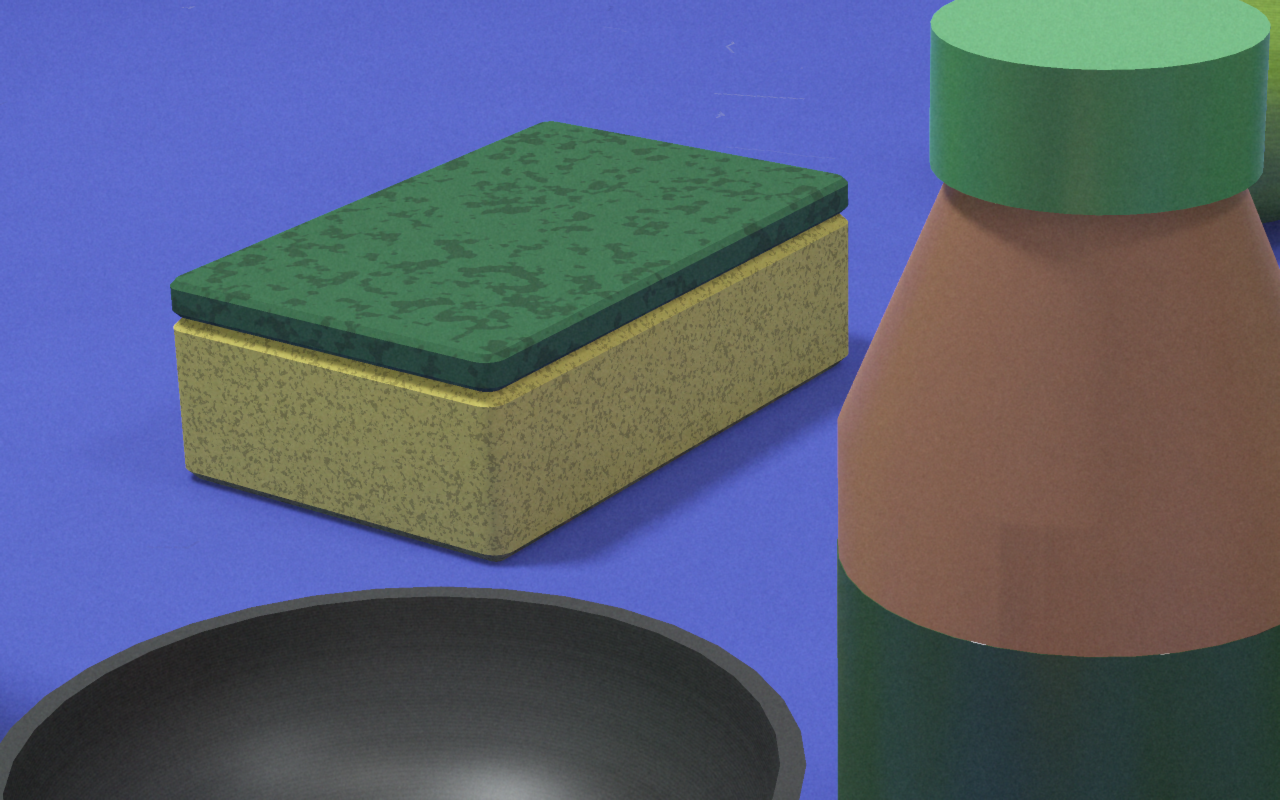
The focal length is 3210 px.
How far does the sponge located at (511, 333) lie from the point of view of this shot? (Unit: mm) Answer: 479
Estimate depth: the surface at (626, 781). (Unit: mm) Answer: 399
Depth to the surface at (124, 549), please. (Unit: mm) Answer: 493
